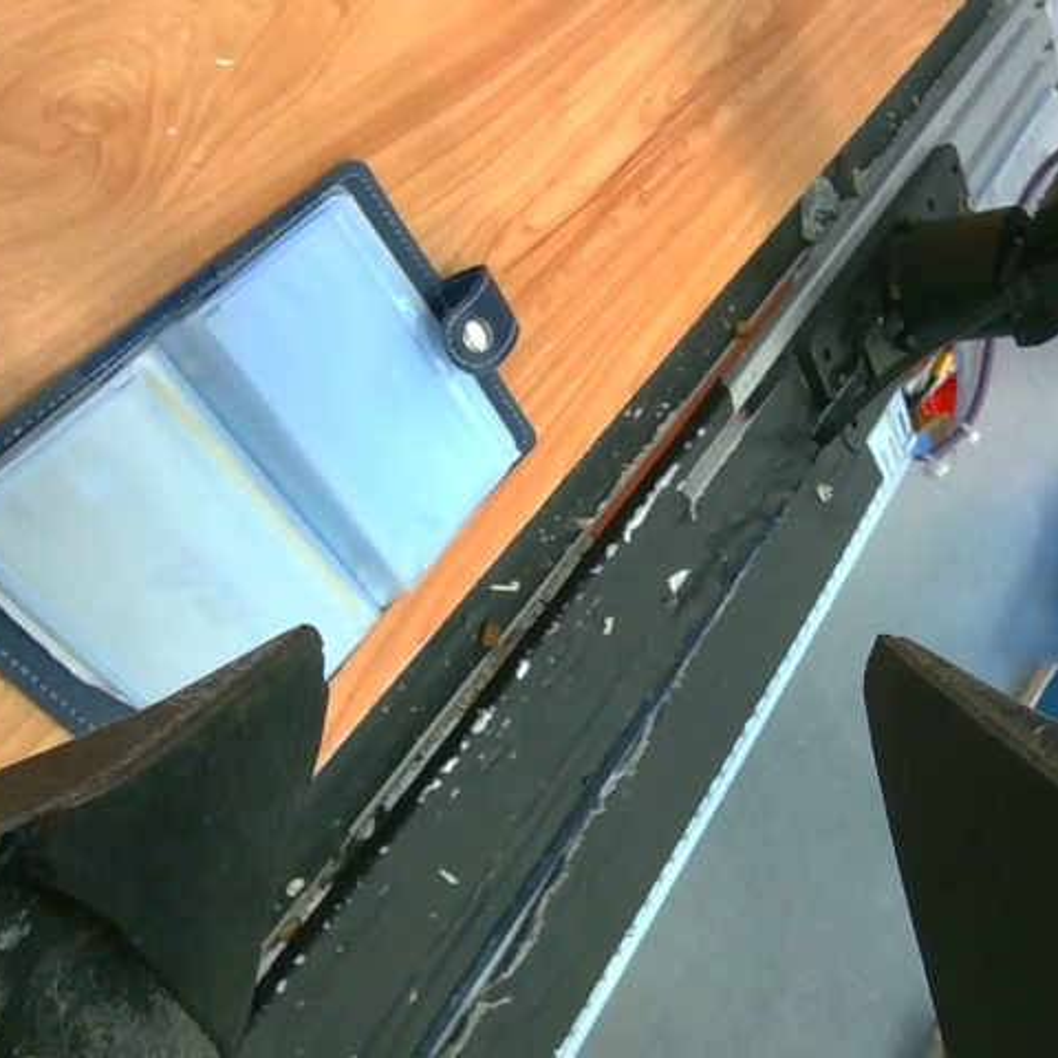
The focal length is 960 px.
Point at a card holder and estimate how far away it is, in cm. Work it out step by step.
Position in the image: (232, 483)
Endpoints: (116, 335), (352, 649)
Apparent size = sqrt((352 - 116)^2 + (649 - 335)^2) = 393 px
Real size ≈ 10.0 cm
Distance from the camera = focal length * real size / apparent size = 960 * 10.0 / 393 = 24.4 cm
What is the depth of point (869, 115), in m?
0.484
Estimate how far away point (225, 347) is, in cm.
23.6
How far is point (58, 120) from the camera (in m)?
0.216
